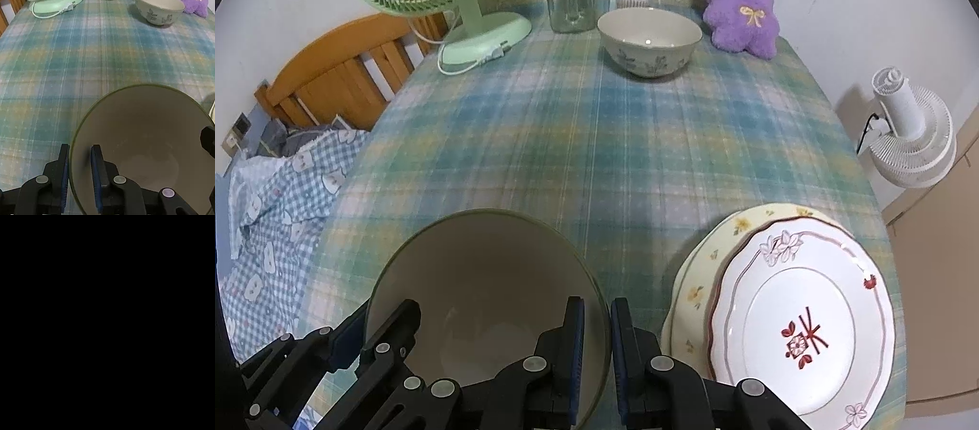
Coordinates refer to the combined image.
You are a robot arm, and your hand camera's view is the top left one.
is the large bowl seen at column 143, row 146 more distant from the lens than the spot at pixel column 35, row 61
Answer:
No
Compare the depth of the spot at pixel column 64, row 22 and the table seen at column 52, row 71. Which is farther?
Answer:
spot at pixel column 64, row 22
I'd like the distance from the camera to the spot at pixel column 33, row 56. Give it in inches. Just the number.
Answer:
10.8
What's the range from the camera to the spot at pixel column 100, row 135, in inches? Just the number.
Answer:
5.0
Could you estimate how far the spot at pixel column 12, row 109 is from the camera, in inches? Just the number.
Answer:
8.7
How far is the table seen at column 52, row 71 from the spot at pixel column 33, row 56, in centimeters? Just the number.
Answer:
6.4
